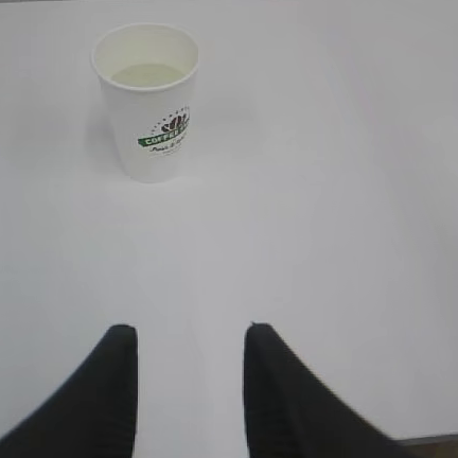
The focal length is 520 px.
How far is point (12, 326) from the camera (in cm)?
38.8
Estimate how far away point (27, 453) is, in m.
0.071
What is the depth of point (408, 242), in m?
0.435
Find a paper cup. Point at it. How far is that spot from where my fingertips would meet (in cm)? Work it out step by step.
Where the fingertips would meet: at (191, 364), depth ≈ 12.0 cm
Paper cup: at (148, 102), depth ≈ 39.6 cm
Forward = object depth − fingertip depth = 39.6 − 12.0 = 27.6 cm
Right of the fingertips ≈ -2.7 cm
Down from the fingertips ≈ -12.6 cm
Distance = √(forward² + right² + down²) = √(27.6² + (-2.7)² + (-12.6)²) = 30.5 cm
